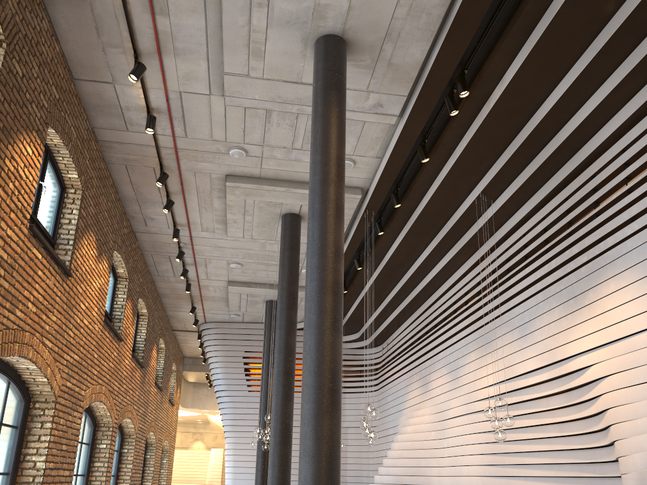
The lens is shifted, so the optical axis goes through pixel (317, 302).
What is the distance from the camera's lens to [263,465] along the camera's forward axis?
14059 mm

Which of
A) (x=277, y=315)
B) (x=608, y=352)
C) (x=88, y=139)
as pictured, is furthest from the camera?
(x=277, y=315)

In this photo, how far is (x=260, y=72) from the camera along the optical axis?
6799 mm

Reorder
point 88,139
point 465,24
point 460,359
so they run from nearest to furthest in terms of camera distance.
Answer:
1. point 465,24
2. point 88,139
3. point 460,359

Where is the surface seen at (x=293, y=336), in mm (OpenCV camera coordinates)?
(-409, 583, 9685)

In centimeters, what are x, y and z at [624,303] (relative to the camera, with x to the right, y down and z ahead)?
(340, 1, 616)

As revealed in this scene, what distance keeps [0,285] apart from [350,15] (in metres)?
4.56

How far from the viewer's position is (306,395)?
502 cm

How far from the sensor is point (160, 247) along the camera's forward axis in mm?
12411

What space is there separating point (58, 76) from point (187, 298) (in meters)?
9.59

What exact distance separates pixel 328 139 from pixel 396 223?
493 cm

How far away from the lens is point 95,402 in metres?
10.0

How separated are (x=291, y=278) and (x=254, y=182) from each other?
180cm

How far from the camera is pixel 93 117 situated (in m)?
7.97

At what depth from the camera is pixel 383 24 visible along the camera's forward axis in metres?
6.02

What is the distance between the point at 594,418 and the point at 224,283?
980 centimetres

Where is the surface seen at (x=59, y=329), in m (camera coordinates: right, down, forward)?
(-3.41, 0.35, 7.36)

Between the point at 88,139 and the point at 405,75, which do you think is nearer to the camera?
the point at 405,75

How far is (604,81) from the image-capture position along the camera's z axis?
20.2 ft

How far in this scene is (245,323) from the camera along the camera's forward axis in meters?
18.2

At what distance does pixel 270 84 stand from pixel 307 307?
10.8 ft

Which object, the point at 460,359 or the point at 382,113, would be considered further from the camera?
the point at 460,359

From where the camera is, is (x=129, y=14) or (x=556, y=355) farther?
(x=556, y=355)
